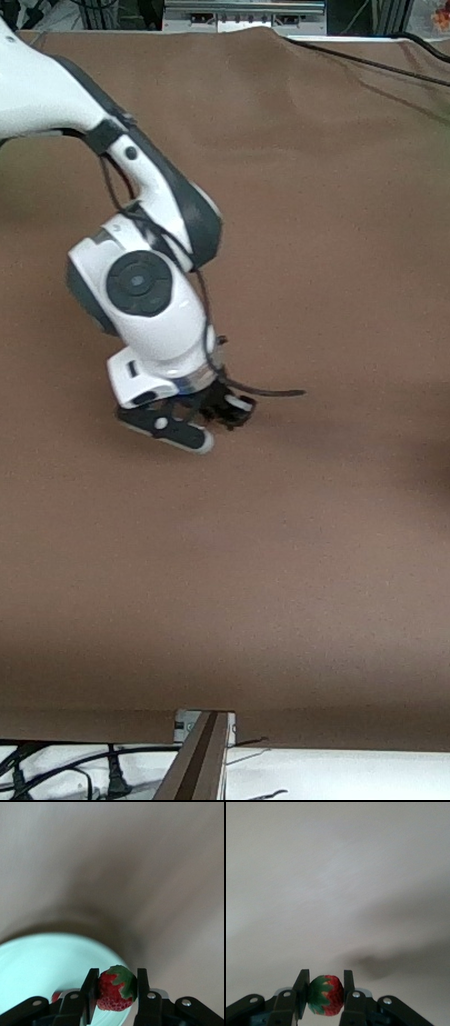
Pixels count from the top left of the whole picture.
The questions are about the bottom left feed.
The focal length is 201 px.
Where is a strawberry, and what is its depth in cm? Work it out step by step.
Position in the image: (116, 989)
Opposite edges: (116, 1011), (119, 965)
Apparent size = sqrt((119 - 116)**2 + (1011 - 965)**2) = 46 px
Actual size ~ 3.2 cm
Depth = focal length * actual size / apparent size = 201 * 3.2 / 46 = 14.0 cm
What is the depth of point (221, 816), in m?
0.232
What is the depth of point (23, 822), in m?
0.189
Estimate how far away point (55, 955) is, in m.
0.239
